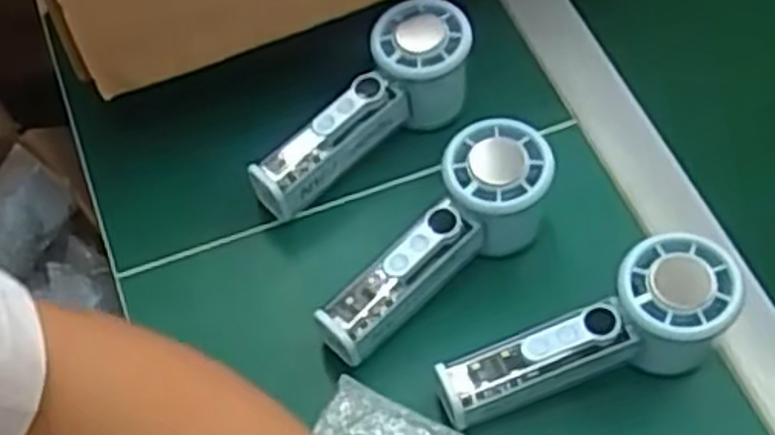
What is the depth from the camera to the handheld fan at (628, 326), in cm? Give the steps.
Edges: (455, 427), (733, 257)
Actual span across the view ≈ 16.9 cm
Span in pixels = √((733 − 455)² + (427 − 257)²) = 326 px
Focal length ≈ 880 px
Depth = focal length × actual span ÷ span in pixels = 880 × 16.9 ÷ 326 = 45.6 cm
